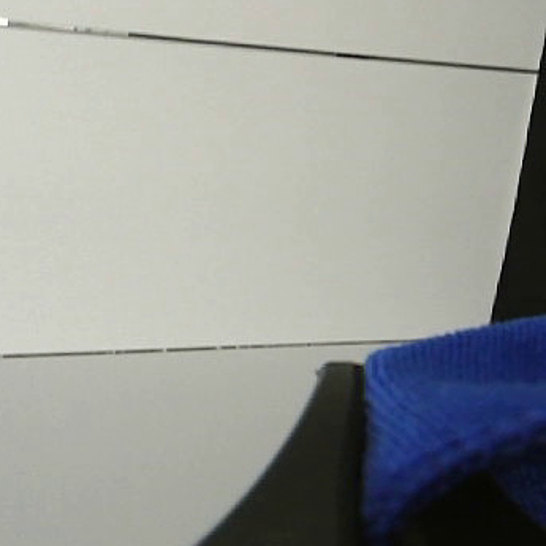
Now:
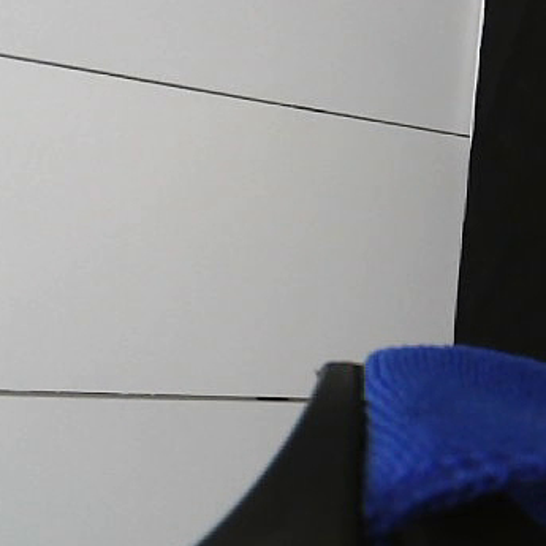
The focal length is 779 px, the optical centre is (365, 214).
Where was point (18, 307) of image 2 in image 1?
out of view
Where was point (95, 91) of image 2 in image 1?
out of view
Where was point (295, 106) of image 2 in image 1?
out of view
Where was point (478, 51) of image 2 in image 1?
out of view
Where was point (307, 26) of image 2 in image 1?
out of view
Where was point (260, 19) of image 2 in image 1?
out of view
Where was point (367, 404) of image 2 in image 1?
on the gripper
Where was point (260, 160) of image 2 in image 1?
out of view
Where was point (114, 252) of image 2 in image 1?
out of view
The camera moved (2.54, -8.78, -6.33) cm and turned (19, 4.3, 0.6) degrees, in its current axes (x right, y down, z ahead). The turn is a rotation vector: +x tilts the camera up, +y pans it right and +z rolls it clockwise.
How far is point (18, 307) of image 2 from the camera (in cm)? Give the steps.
Match in image 1: out of view, so can't triangulate
Estimated depth: about 67.4 cm
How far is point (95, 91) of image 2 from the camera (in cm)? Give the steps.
Match in image 1: out of view, so can't triangulate
Estimated depth: about 70.5 cm
